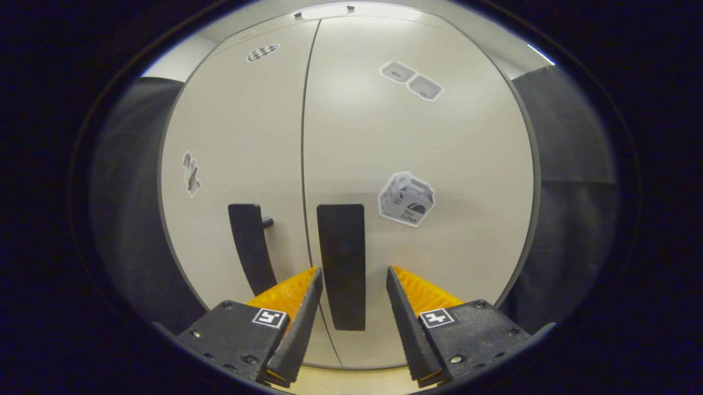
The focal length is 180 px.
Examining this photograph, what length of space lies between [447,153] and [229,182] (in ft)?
0.68

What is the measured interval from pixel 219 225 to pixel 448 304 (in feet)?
0.74

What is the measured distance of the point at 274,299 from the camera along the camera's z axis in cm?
9.3

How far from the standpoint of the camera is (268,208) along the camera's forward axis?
0.16 meters

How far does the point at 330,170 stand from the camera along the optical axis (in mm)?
143

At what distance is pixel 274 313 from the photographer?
6.9cm

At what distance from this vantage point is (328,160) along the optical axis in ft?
0.46

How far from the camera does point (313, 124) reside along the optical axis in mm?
132

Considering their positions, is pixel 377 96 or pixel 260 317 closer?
pixel 260 317

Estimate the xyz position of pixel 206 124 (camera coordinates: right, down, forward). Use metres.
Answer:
(-0.160, -0.117, 0.135)

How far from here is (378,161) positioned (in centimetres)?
13.7

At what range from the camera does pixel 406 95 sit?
11.7cm

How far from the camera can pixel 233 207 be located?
11.7 centimetres

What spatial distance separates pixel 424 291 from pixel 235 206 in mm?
149

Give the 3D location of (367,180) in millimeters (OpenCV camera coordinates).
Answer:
(17, -32, 142)

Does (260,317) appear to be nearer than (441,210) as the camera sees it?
Yes

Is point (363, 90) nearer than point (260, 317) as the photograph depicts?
No

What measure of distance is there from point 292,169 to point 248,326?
134 mm

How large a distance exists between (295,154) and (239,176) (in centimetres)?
6.3

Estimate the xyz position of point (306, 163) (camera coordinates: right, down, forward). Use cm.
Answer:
(-3.2, -4.8, 14.2)
